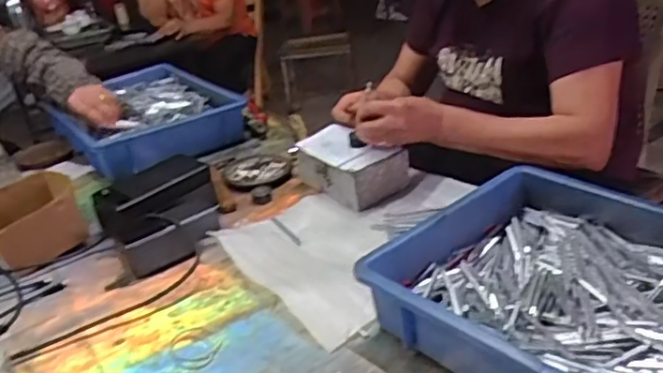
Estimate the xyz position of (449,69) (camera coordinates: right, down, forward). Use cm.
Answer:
(18.9, -18.6, 99.4)

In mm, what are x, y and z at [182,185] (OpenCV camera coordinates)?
(-199, -2, 827)

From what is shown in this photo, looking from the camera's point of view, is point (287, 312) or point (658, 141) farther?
point (658, 141)

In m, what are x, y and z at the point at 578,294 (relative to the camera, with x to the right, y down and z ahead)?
(0.229, 0.101, 0.578)

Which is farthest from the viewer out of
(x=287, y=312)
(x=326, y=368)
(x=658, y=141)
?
(x=658, y=141)

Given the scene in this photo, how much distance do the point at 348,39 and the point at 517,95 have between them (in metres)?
1.480

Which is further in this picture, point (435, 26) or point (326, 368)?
point (435, 26)

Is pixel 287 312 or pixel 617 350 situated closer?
pixel 617 350

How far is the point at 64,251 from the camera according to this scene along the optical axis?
81.2 centimetres

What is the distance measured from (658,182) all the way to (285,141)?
61.7 centimetres

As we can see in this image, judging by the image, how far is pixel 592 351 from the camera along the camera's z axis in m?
0.511

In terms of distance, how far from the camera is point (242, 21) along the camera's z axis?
226.7 centimetres

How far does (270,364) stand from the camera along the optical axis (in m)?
0.605

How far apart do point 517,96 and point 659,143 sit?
1122mm

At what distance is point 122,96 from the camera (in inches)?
48.58

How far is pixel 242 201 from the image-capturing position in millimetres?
886

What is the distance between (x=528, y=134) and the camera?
2.665 ft

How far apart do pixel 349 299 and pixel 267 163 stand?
383 mm

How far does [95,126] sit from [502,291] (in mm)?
775

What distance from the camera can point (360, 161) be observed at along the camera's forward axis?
0.832 metres

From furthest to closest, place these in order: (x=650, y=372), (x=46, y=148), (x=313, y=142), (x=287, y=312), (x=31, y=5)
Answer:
(x=31, y=5) > (x=46, y=148) > (x=313, y=142) > (x=287, y=312) > (x=650, y=372)

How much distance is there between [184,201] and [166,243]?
77 mm

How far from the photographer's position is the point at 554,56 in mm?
899
